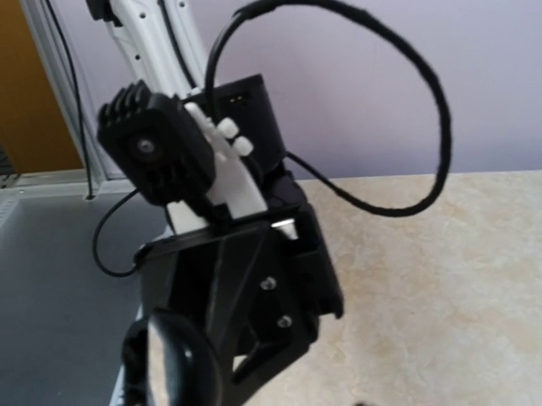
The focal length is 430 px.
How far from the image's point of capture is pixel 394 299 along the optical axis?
1.666ft

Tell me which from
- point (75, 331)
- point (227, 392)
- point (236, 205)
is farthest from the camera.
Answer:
point (75, 331)

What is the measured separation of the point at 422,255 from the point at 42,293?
21.16 inches

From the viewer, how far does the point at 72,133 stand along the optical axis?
0.715 metres

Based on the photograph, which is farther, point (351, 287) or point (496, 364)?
point (351, 287)

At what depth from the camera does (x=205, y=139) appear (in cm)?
18.9

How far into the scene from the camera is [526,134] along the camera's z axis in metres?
0.679

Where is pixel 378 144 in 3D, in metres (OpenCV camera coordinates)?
(0.189, -0.100, 0.717)

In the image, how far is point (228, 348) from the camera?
0.500 ft

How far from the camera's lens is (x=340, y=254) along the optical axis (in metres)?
0.576

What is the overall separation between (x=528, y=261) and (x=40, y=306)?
2.206 feet

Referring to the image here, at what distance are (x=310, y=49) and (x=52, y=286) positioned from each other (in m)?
0.518

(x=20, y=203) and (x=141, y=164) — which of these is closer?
(x=141, y=164)

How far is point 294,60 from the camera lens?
0.633m

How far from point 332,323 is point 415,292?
0.369 ft

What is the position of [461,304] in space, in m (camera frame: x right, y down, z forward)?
(0.234, 0.122, 0.487)

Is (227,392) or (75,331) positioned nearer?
(227,392)

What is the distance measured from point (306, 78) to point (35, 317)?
52.8 centimetres

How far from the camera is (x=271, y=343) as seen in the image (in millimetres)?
192

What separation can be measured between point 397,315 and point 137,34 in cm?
40.7

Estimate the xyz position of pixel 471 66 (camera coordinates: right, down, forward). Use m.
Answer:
(0.316, -0.212, 0.613)

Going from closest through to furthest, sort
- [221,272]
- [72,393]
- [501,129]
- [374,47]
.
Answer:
1. [221,272]
2. [72,393]
3. [374,47]
4. [501,129]

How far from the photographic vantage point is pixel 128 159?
0.583 ft
